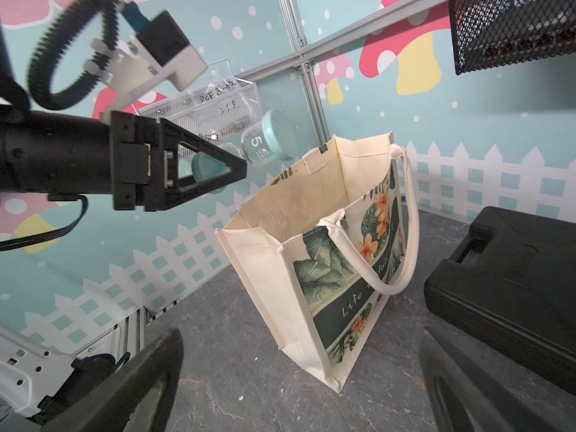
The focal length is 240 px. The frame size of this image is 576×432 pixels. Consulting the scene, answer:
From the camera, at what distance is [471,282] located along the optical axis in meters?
0.346

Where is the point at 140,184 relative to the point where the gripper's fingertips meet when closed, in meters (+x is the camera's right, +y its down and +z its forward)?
(-0.113, -0.070, 0.086)

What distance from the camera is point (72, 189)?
0.189 meters

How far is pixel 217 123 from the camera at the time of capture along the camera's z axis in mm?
560

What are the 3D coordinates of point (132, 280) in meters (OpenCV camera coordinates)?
(-0.419, 0.162, 0.685)

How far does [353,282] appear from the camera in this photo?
32.1cm

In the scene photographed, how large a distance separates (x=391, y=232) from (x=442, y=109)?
32.8cm

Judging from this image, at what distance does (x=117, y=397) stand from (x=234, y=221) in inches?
10.75

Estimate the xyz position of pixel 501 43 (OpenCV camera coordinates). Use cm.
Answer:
(22.8, -17.2, 24.0)

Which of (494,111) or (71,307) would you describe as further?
(71,307)

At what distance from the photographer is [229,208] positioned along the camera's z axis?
768mm

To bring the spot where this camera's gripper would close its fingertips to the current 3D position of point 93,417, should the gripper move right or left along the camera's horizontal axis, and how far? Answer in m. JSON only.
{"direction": "left", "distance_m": 0.053}

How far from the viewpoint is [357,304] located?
344 millimetres

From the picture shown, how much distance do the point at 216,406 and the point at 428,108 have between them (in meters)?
0.679

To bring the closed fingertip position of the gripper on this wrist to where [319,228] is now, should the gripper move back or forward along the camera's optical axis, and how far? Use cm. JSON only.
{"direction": "forward", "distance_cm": 16.2}

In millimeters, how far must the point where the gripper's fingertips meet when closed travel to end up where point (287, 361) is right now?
383

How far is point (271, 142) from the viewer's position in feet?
0.757

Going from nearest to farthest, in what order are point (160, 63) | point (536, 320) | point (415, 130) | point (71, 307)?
point (160, 63), point (536, 320), point (415, 130), point (71, 307)

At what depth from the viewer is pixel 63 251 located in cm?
59.4

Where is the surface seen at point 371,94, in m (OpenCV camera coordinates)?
(0.224, -0.302, 0.625)

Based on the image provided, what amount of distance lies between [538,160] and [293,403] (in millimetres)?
561

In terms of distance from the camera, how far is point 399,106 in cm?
57.1

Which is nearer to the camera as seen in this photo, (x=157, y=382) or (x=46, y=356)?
(x=157, y=382)

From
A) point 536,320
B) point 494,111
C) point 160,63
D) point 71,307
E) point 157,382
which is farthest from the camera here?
point 71,307

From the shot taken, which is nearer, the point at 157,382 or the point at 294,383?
the point at 157,382

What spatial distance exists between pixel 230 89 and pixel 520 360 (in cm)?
70.0

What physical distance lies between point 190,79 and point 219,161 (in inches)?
2.61
